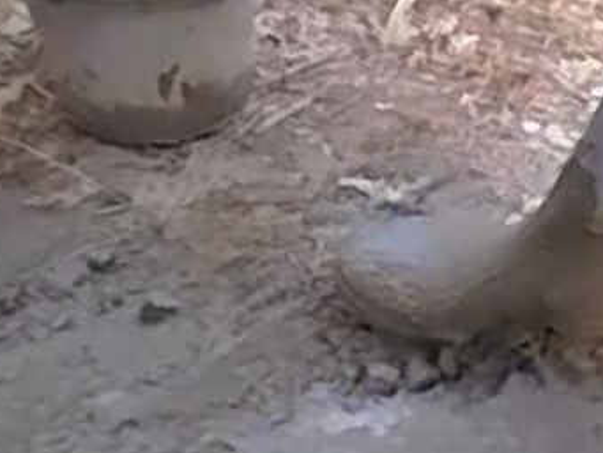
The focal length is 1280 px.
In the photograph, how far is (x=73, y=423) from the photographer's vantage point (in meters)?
1.07

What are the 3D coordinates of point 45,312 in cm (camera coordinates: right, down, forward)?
(-22.9, 7.7, 120.7)

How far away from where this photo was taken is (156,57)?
135.3 centimetres

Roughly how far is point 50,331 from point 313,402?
0.27 m

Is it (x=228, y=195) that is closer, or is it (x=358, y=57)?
(x=228, y=195)

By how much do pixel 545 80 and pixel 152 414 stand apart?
2.205 feet

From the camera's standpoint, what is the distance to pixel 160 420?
1061 millimetres

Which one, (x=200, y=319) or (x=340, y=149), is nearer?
(x=200, y=319)

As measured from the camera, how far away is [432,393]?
104.4 cm

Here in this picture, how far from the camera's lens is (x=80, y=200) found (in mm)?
1371

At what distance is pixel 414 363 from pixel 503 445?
12.2 centimetres

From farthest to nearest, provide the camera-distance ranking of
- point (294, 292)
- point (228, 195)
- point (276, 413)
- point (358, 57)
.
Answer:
point (358, 57) → point (228, 195) → point (294, 292) → point (276, 413)

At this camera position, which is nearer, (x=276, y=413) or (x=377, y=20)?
(x=276, y=413)

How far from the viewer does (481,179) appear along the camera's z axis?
1.29 metres

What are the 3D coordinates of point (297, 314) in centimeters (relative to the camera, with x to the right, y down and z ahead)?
(-0.2, 7.6, 113.2)

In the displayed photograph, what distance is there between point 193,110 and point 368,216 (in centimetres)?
25.0

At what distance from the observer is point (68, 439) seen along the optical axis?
1.05 metres

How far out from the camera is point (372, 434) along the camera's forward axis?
3.322 ft

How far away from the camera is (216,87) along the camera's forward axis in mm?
1426

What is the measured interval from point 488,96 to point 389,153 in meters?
0.16

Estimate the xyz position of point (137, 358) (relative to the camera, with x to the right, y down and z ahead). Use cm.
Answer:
(-13.9, 11.3, 113.3)

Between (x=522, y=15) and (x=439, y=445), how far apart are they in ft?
2.66

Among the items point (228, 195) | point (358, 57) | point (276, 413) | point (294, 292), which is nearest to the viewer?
point (276, 413)
